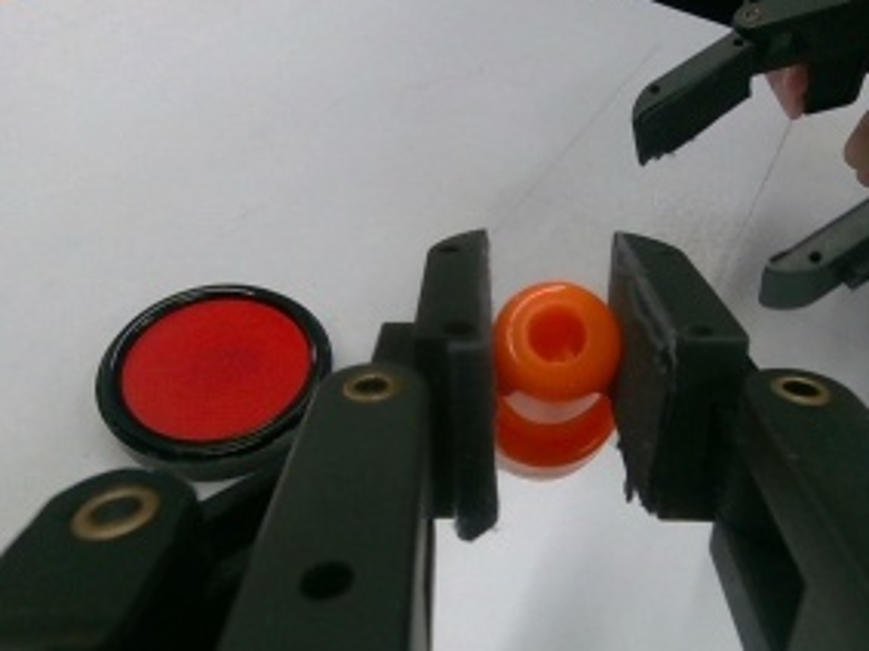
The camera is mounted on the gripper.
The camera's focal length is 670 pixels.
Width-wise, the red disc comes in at 2.1in.
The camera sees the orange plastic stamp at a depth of 4.2in.
